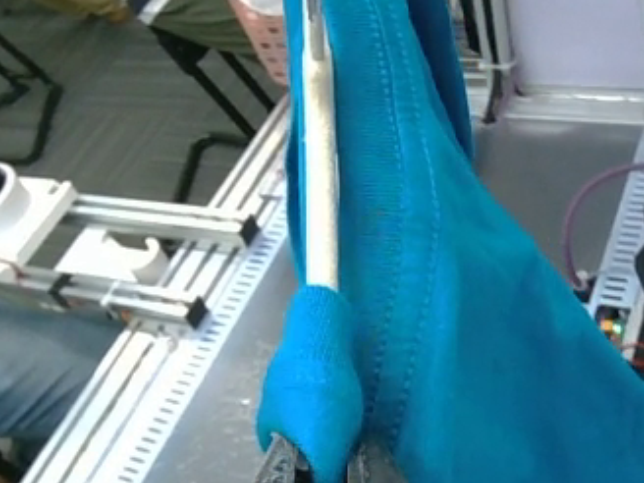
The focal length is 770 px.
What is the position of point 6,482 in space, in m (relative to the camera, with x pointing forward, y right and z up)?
(1.099, -0.456, -0.348)

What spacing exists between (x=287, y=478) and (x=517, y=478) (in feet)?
0.331

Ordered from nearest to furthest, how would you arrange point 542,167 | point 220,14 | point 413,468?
point 413,468
point 542,167
point 220,14

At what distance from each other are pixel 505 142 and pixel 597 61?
0.430ft

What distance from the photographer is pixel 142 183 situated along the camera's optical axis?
2.446 meters

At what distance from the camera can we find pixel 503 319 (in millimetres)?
195

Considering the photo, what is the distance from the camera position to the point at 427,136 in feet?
0.580

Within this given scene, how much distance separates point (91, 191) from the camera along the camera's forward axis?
8.240 ft

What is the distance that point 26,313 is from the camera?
3.282 feet

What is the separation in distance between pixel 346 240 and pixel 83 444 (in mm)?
664

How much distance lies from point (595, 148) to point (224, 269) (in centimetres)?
42.3

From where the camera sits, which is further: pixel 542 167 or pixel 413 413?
pixel 542 167

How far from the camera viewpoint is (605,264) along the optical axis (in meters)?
0.714

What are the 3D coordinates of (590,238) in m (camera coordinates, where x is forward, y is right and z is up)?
(0.740, 0.261, 0.003)

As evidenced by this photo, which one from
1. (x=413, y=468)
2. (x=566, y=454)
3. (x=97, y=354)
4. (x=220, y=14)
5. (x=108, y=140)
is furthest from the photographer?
(x=108, y=140)

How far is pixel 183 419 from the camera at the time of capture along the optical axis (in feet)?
2.405

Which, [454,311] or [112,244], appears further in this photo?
[112,244]

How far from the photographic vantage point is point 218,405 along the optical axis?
73.1 cm

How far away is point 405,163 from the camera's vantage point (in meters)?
0.172

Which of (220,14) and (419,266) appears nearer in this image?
(419,266)

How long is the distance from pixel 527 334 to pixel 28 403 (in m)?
0.937

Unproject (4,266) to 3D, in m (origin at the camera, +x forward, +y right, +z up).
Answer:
(0.920, -0.370, -0.031)

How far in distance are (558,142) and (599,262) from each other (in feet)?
0.590
